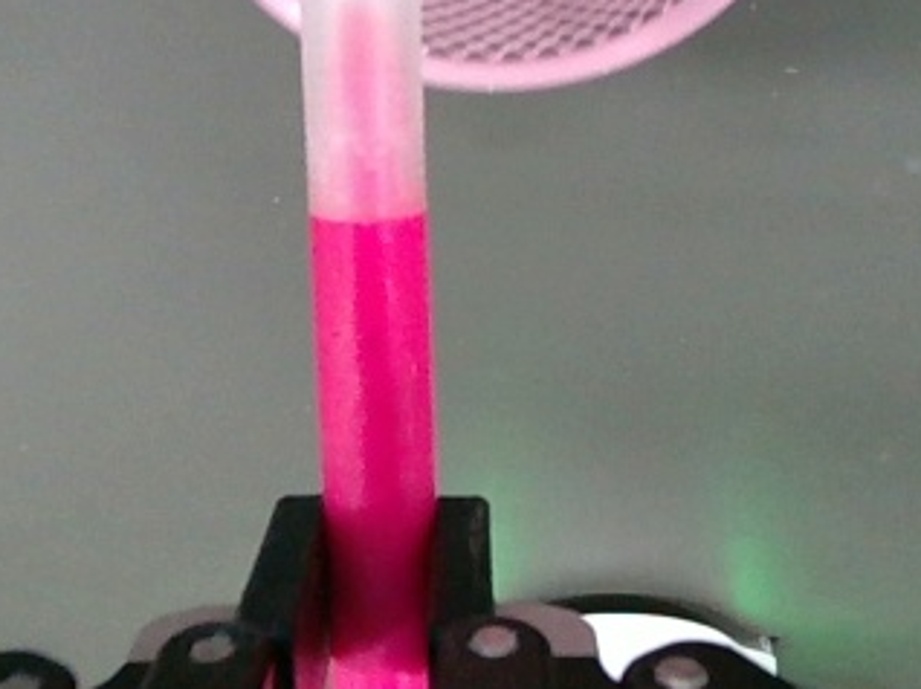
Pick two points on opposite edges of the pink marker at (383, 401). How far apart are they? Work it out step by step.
Physical span ≈ 1.5 cm
Opposite edges: (319, 403), (432, 400)
Span in the image = √((432 - 319)² + (403 - 400)²) = 113 px
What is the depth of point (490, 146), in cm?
34.1
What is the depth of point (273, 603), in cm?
13.1
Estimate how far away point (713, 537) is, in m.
0.538
